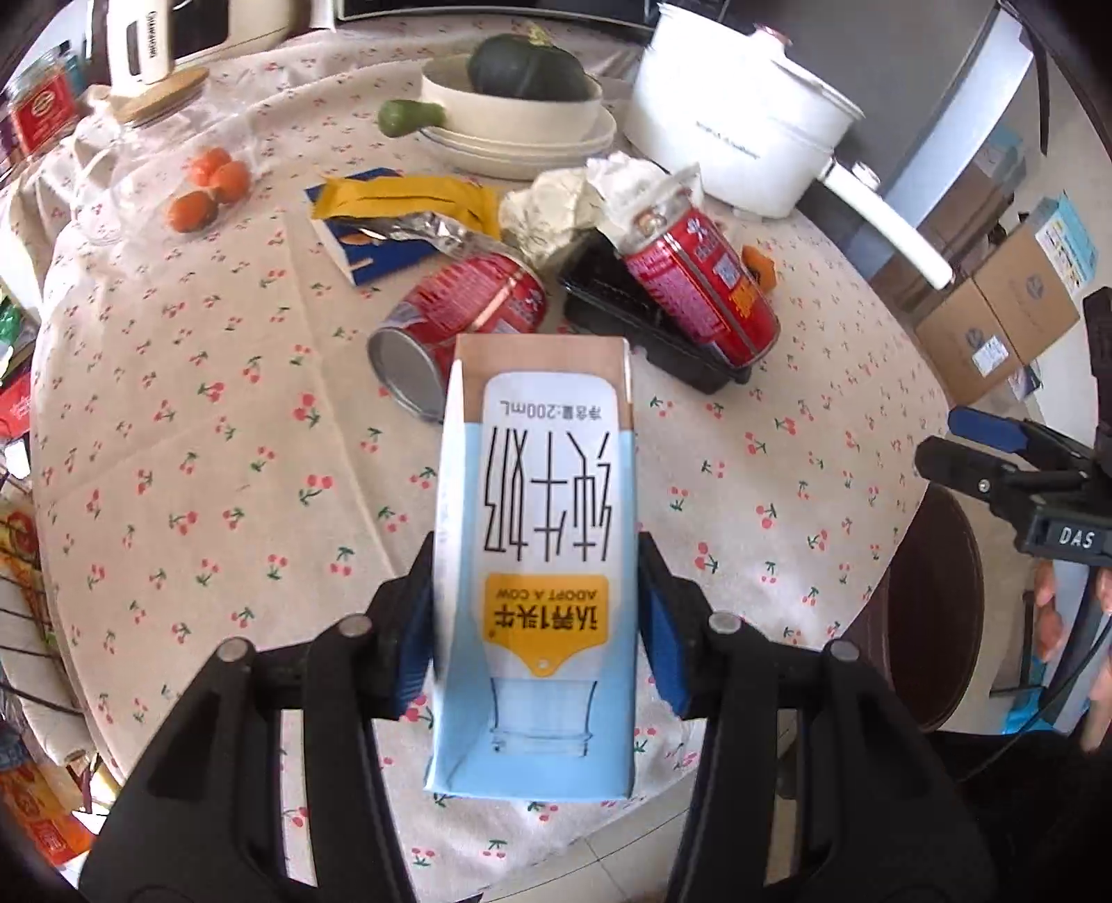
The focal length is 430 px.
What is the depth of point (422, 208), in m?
0.22
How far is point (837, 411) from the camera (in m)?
0.26
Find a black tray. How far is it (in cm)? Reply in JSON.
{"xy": [608, 302], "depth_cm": 20.7}
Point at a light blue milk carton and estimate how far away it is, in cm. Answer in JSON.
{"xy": [534, 575], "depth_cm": 9.2}
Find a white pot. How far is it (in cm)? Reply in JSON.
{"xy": [720, 98], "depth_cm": 25.5}
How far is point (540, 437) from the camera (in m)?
0.10
